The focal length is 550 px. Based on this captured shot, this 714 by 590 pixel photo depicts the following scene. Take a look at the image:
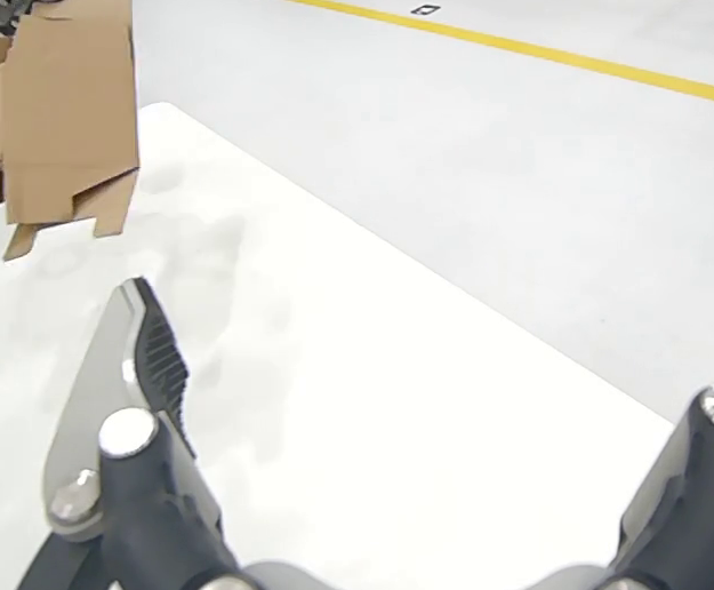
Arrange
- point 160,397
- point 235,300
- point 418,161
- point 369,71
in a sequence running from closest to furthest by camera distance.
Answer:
point 160,397 → point 235,300 → point 418,161 → point 369,71

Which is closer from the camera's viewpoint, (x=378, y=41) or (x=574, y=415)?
(x=574, y=415)

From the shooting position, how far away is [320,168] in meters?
1.730

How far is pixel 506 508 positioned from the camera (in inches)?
12.55

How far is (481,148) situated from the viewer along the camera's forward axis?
5.294 ft

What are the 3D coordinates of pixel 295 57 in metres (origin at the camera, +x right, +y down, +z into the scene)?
(-0.287, -1.021, 2.331)

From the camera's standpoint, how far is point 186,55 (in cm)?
262.3

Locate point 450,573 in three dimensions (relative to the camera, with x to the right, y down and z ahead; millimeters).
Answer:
(50, 154, 306)

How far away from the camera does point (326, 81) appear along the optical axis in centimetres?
212.6

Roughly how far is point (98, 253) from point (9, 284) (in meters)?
0.092

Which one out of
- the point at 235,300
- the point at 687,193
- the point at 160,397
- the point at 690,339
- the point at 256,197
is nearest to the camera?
the point at 160,397

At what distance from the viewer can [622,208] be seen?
4.271ft

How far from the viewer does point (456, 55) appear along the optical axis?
2.055m

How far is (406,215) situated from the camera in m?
1.487

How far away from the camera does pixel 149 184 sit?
66.0 centimetres

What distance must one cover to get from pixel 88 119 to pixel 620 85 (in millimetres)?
1769

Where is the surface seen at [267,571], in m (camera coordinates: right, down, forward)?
(-0.011, 0.033, 0.069)

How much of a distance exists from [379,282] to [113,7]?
0.300m

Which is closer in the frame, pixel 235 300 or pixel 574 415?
pixel 574 415

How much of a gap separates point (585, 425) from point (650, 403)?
0.752 metres

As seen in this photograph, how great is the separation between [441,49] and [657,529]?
2.317 metres

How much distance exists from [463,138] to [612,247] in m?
0.651

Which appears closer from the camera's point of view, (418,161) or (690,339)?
(690,339)
